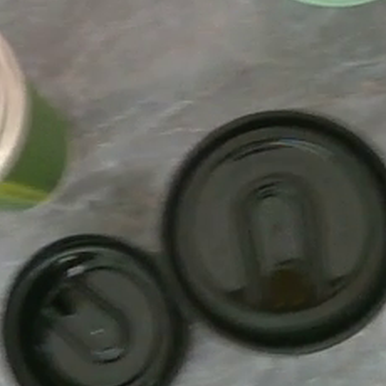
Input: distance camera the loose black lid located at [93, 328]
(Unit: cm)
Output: 31.6 cm
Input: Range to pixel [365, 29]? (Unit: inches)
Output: 14.2 in
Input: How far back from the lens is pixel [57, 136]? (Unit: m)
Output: 0.341 m
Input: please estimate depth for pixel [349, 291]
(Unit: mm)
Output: 221 mm
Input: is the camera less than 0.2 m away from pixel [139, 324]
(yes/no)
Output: no
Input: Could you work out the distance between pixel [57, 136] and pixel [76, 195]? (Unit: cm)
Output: 4.3 cm
